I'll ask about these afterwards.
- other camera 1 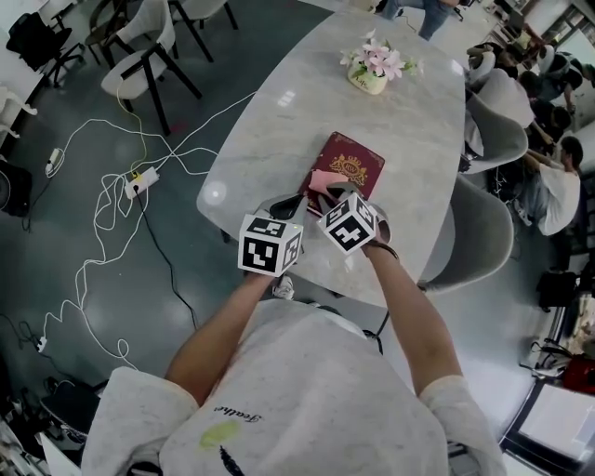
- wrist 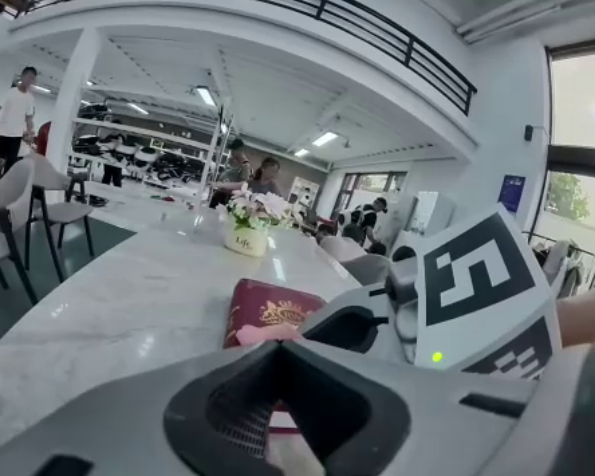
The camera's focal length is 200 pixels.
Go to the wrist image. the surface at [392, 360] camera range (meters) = 0.11
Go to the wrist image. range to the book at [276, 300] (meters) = 0.30
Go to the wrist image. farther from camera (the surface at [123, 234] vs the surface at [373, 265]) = surface at [123, 234]
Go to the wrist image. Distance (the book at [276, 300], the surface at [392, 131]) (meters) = 4.06
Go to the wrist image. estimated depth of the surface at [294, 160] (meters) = 4.94
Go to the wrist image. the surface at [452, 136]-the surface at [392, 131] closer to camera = surface at [452, 136]
